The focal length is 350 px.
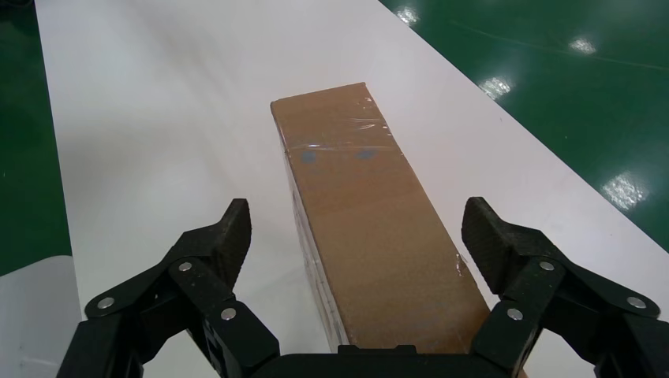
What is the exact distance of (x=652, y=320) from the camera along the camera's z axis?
83 millimetres

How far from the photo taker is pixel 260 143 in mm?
494

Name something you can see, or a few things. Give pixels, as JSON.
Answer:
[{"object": "box", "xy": [371, 227]}]

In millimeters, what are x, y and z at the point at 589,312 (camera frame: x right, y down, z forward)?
(69, 33, 93)

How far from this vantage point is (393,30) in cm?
60.4

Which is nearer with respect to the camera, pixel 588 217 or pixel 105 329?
pixel 105 329

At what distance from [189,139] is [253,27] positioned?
0.272 metres

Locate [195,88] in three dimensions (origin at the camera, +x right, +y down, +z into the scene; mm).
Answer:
(-231, -170, 560)

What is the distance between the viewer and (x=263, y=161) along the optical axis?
0.479 meters

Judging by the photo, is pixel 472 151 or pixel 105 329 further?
pixel 472 151

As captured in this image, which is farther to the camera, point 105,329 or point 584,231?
point 584,231

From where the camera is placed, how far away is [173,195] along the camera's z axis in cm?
45.8

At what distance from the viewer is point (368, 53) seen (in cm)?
57.6

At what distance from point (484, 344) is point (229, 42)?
2.180ft

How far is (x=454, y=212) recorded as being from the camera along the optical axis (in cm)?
42.7

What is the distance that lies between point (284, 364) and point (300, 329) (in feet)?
1.077

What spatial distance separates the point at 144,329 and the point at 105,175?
1.571 feet

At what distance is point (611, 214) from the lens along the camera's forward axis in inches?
16.26
